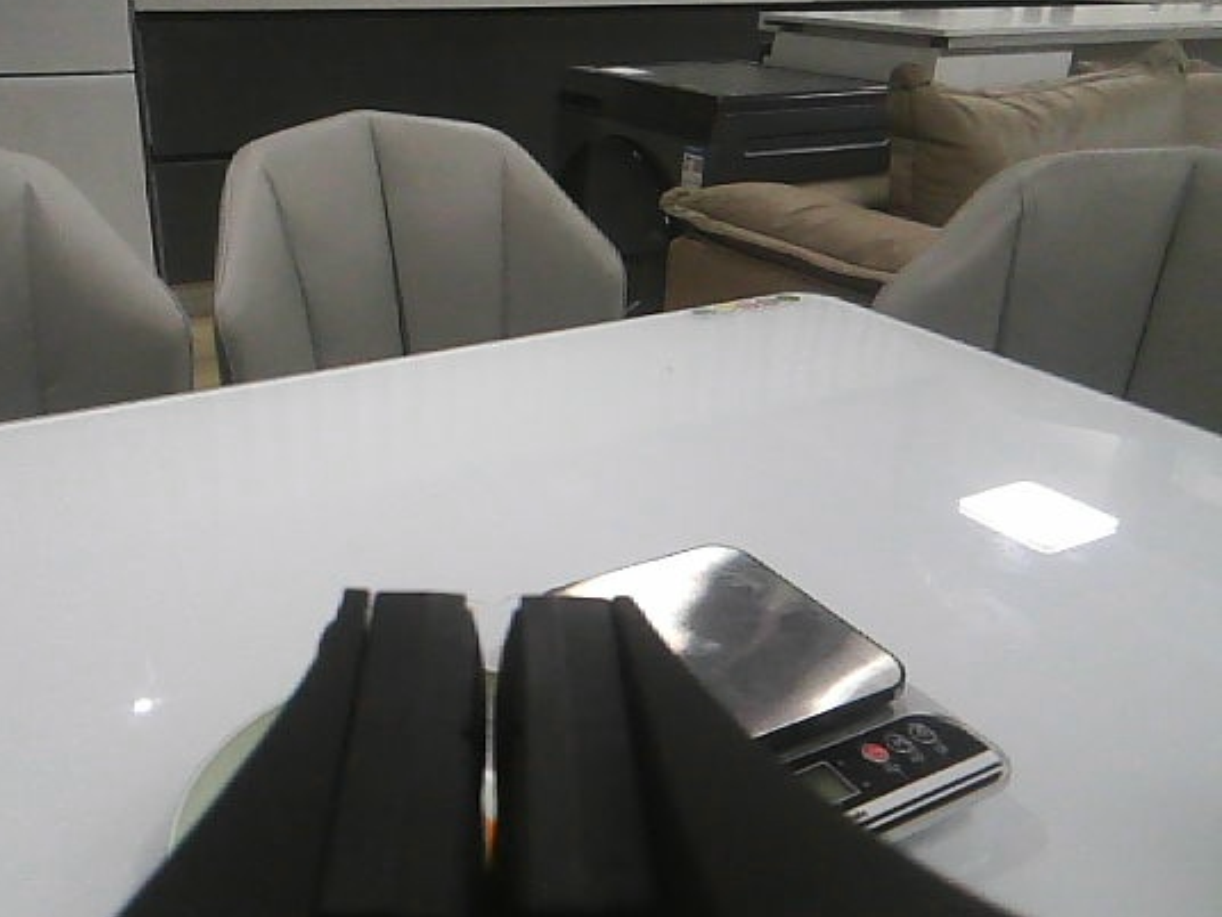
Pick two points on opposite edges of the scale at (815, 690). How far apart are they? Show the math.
Physical size ≈ 19.4 cm
Edges: (644, 561), (959, 806)
Apparent size = sqrt((959 - 644)^2 + (806 - 561)^2) = 399 px
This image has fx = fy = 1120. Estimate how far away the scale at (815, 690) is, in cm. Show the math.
Distance from the camera = focal length * physical size / apparent size = 1120 * 19.4 / 399 = 54.5 cm
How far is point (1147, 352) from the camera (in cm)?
118.6
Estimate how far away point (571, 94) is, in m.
2.465
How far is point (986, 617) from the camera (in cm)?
63.1
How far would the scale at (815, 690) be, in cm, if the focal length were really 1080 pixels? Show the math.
Distance from the camera = focal length * physical size / apparent size = 1080 * 19.4 / 399 = 52.5 cm
